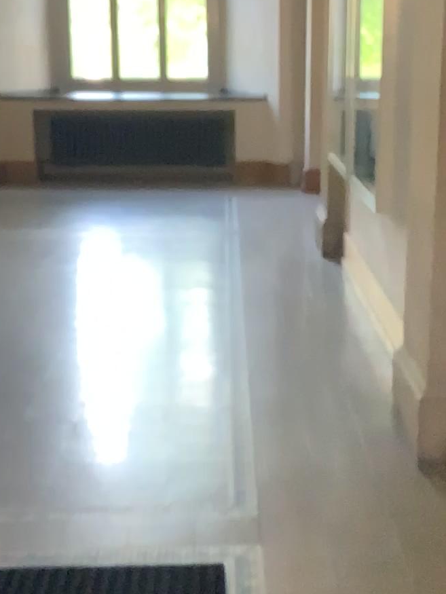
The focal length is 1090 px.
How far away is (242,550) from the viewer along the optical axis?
3.19 meters

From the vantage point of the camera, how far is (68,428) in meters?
4.17

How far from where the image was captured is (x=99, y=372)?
15.7ft

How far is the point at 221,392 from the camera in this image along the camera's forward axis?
178 inches

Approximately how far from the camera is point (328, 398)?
14.6ft

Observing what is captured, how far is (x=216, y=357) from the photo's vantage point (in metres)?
4.96

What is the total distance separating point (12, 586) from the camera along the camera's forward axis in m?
2.99

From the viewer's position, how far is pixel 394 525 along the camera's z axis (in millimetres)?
3334
